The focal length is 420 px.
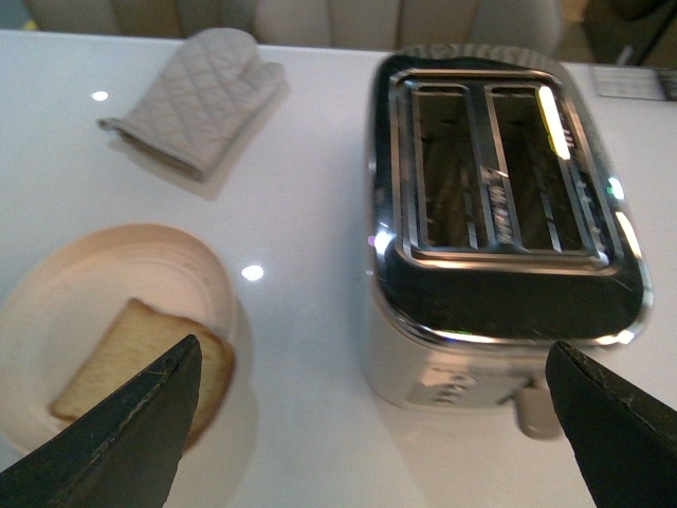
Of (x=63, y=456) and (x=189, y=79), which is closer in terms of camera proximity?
(x=63, y=456)

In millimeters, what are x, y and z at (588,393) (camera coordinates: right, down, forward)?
(51, 27, 84)

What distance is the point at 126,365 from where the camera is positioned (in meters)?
0.35

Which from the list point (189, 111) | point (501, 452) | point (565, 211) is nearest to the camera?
point (565, 211)

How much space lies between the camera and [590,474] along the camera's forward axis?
3.37 inches

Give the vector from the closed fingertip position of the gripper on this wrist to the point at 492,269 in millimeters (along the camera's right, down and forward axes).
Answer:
(76, -17, 128)

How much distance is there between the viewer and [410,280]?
8.95 inches

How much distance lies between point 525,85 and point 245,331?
1.052 ft

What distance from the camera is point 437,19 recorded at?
749 millimetres

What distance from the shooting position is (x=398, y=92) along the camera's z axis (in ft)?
1.02

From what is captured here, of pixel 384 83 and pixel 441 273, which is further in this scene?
pixel 384 83

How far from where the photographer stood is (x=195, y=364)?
0.10 meters

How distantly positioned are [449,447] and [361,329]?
0.422ft

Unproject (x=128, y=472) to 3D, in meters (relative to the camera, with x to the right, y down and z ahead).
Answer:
(-0.036, 0.036, 0.071)

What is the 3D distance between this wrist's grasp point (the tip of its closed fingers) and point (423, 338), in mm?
126

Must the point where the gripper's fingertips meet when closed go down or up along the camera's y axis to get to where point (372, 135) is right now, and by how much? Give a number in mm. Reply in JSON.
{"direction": "up", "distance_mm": 106}

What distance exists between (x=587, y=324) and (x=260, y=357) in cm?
27.9

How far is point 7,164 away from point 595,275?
649mm

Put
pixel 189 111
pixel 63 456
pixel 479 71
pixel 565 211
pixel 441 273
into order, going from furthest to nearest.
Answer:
pixel 189 111
pixel 479 71
pixel 565 211
pixel 441 273
pixel 63 456

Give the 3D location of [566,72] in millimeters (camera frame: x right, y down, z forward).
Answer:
(173, -141, 317)

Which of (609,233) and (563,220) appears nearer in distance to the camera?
(609,233)

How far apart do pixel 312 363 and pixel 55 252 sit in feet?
0.93

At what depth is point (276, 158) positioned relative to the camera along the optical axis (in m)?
0.54

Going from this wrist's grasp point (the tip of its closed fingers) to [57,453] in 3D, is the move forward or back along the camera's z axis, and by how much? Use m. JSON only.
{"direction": "back", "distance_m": 0.037}

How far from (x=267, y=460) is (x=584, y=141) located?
34.3 cm

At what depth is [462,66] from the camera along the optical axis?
0.32 meters

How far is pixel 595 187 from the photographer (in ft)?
0.85
